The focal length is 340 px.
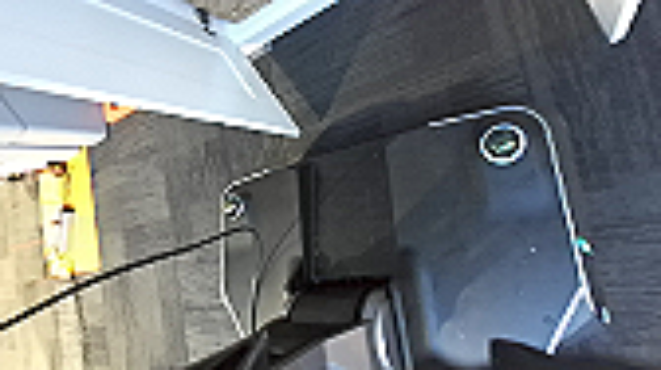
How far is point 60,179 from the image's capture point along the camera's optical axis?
1794 mm

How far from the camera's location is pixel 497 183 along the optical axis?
484mm

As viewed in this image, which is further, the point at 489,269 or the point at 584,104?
the point at 584,104

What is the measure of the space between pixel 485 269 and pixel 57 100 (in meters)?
1.685

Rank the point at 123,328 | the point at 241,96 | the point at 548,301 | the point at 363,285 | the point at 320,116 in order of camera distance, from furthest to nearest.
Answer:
the point at 123,328, the point at 320,116, the point at 241,96, the point at 363,285, the point at 548,301

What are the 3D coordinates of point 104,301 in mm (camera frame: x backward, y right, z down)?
(-1594, -1012, 527)

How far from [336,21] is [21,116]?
1.270m

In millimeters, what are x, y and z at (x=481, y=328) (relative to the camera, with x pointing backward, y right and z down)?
(-474, 222, 194)

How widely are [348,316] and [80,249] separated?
175.8 cm

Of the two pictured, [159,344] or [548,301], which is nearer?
[548,301]

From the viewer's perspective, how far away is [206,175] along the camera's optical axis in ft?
4.016

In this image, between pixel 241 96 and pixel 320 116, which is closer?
pixel 241 96

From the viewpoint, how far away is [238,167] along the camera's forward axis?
45.09 inches

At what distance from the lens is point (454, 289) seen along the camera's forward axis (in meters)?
0.500

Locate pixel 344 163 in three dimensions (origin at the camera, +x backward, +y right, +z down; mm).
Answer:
(-686, 46, -49)

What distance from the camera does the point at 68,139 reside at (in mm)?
1493

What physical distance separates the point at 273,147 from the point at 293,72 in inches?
9.15

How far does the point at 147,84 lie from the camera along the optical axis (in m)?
0.624

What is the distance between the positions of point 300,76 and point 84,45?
558mm

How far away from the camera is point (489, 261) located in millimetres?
479

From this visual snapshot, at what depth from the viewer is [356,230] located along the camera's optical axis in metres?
0.635

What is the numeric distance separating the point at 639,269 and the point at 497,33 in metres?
0.534

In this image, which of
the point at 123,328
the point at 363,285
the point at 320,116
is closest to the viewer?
the point at 363,285
